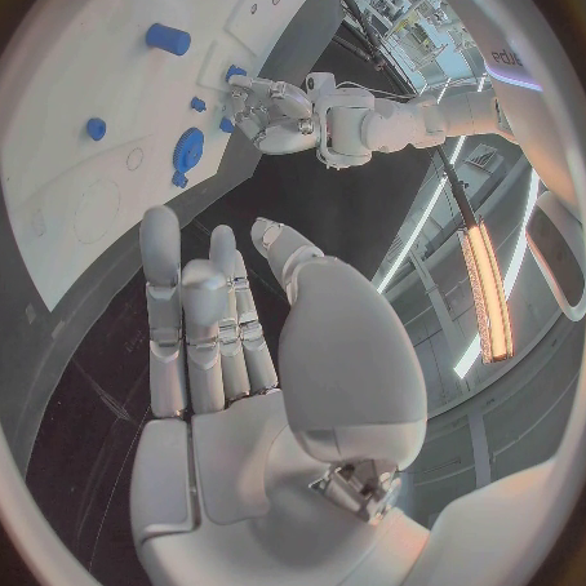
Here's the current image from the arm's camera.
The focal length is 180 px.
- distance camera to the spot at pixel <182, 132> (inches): 6.7
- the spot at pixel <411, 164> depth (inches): 41.2
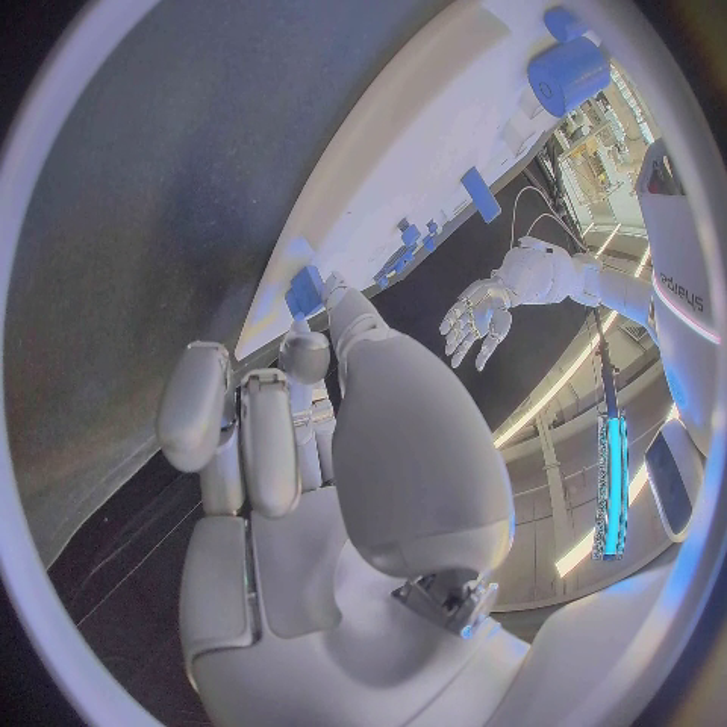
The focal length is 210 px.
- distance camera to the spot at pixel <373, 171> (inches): 2.6
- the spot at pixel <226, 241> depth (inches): 2.7
